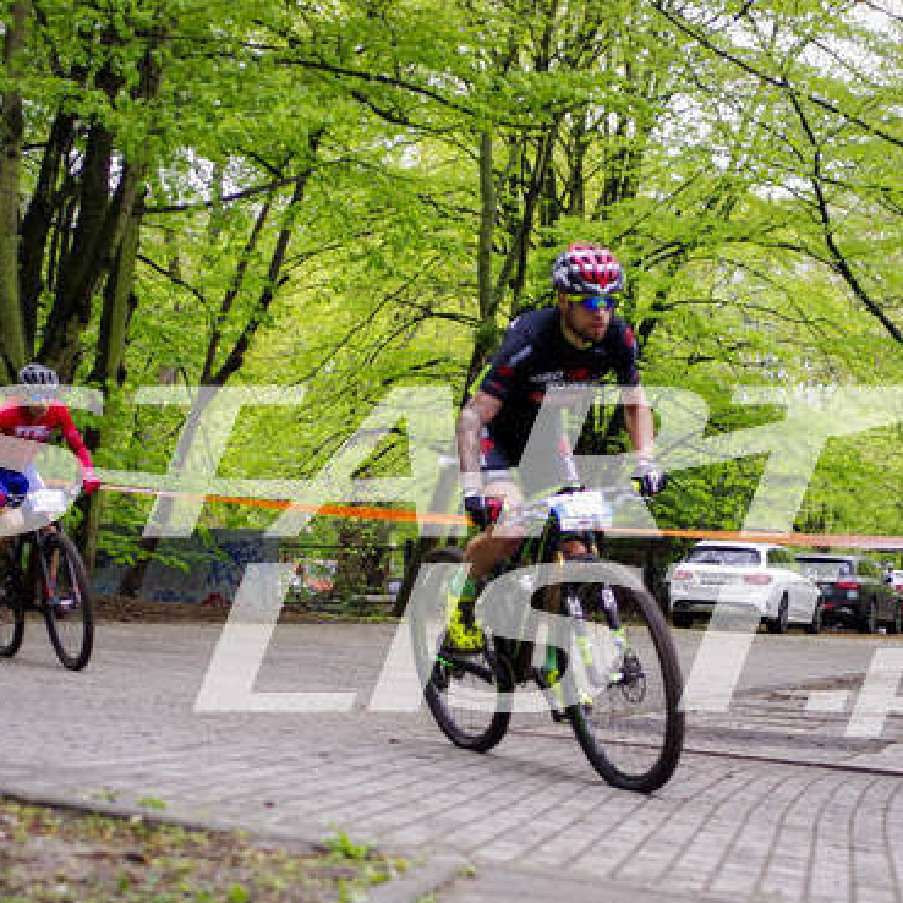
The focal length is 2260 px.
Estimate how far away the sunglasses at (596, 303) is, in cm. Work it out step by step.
Edge pixels: (568, 301), (618, 297)
Real span: about 16.5 cm
Apparent span = sqrt((618 - 568)^2 + (301 - 297)^2) = 50 px
Depth = focal length * real span / apparent span = 2260 * 16.5 / 50 = 745.8 cm
